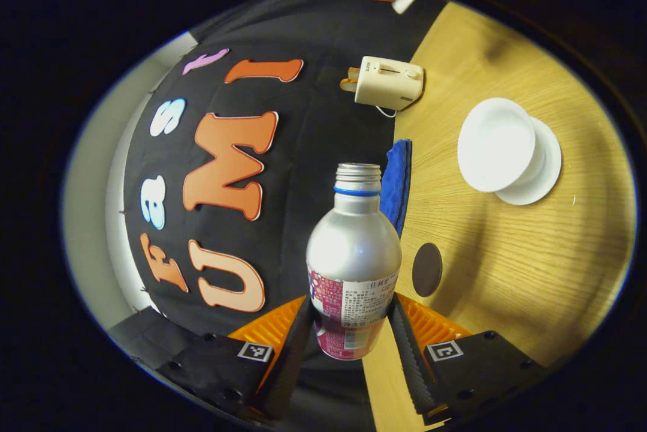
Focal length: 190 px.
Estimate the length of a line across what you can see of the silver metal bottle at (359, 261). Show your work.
Physical size: about 5.5 cm
Edge pixels: (306, 261), (401, 261)
Size in the image = 401 - 306 = 95 px
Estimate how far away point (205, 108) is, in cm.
44.9
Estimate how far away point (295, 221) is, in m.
0.532
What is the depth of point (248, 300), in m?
0.544
